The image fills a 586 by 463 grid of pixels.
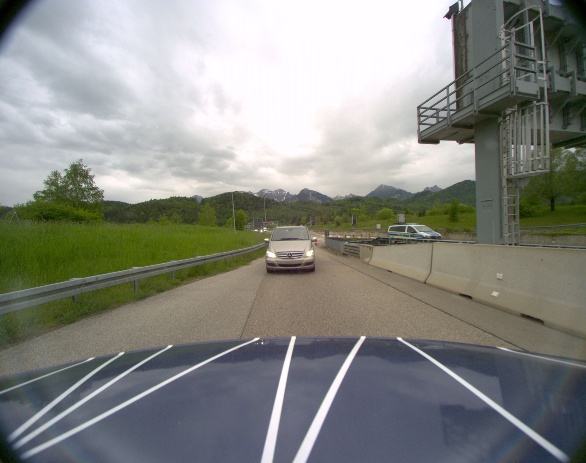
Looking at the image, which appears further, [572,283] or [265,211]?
[265,211]

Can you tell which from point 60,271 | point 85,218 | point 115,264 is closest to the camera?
point 60,271

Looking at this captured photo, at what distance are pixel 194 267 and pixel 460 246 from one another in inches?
411

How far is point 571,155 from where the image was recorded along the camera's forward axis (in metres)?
30.7

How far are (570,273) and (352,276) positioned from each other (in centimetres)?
508

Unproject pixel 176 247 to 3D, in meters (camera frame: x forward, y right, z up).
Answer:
(11.69, -6.66, -0.77)

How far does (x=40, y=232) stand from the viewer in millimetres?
9015

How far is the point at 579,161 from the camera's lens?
30.5 m

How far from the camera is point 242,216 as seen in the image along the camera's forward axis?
55754 millimetres

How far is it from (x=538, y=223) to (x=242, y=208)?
56.7 meters

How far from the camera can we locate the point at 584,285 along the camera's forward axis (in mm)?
2781

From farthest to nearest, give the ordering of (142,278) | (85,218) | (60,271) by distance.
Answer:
(85,218), (60,271), (142,278)

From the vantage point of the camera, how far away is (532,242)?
52.2ft

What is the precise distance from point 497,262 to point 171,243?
1335cm

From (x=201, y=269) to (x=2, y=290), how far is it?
466 cm

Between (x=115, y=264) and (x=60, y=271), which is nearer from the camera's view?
(x=60, y=271)

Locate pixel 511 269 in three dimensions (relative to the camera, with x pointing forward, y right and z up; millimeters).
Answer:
(3683, 3884, -639)

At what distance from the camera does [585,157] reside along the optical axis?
101 ft

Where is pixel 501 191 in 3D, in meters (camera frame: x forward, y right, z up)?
(6.15, 6.18, 1.26)

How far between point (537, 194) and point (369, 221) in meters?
44.9

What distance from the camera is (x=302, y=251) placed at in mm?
7675

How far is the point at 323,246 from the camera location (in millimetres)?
21476

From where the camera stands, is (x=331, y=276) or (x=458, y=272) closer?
(x=458, y=272)
